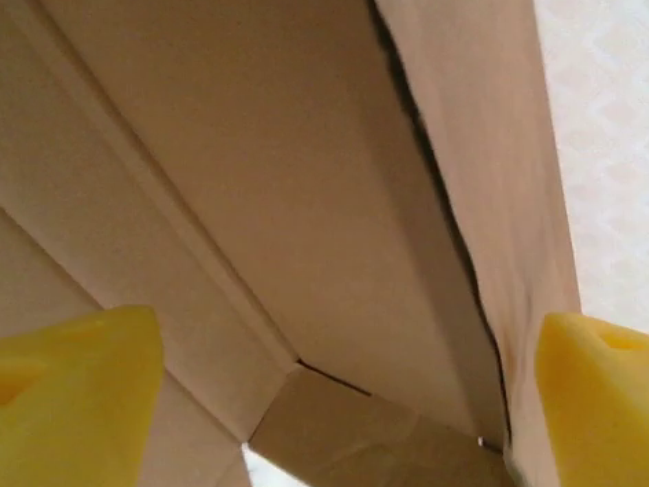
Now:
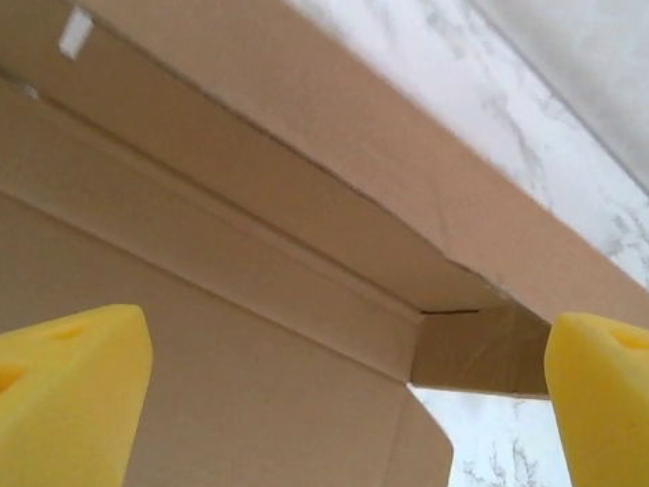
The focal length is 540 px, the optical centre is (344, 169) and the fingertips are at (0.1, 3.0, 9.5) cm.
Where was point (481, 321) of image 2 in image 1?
[371, 410]
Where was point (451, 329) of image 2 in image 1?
[327, 401]
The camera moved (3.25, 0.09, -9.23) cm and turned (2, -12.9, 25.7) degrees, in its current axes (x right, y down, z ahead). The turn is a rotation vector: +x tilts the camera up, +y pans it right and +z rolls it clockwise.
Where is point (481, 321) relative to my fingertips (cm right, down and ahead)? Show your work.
Match in image 1: (371, 410)
Lens distortion: small
Without the rotation = (371, 410) rotated by (-2, 12.9, -25.7) degrees = (610, 381)
Disparity in x = 610 - 481 = 129 px
Pixels from centre = 610 - 344 = 266 px
Depth = (focal length * move right - pixels from centre * move ahead) / disparity = (540 * 3.25 - 266 * (-9.23)) / 129 = (1755 - (-2455.18)) / 129 = 4210.18 / 129 = 32.6 cm
Right of the camera = (x - centre x) * depth / focal length = (481 - 344) * 32.6 / 540 = 8.3 cm
Down from the camera = (y - centre y) * depth / focal length = (321 - 169) * 32.6 / 540 = 9.2 cm
From the fingertips = (right, down, depth) - fingertips = (8.3, 9.2, 32.6) - (0.1, 3.0, 9.5) = (8.2, 6.2, 23.1) cm
Between the fingers? no
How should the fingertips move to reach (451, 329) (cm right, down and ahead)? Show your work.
Match in image 1: (327, 401)
Lens distortion: small
Without the rotation = (327, 401) rotated by (-2, 12.9, -25.7) degrees = (560, 389)
Disparity in x = 560 - 451 = 109 px
Pixels from centre = 560 - 344 = 216 px
Depth = (focal length * move right - pixels from centre * move ahead) / disparity = (540 * 3.25 - 216 * (-9.23)) / 109 = (1755 - (-1993.68)) / 109 = 3748.68 / 109 = 34.4 cm
Right of the camera = (x - centre x) * depth / focal length = (451 - 344) * 34.4 / 540 = 6.8 cm
Down from the camera = (y - centre y) * depth / focal length = (329 - 169) * 34.4 / 540 = 10.2 cm
From the fingertips = (right, down, depth) - fingertips = (6.8, 10.2, 34.4) - (0.1, 3.0, 9.5) = (6.7, 7.2, 24.9) cm
Between the fingers? no
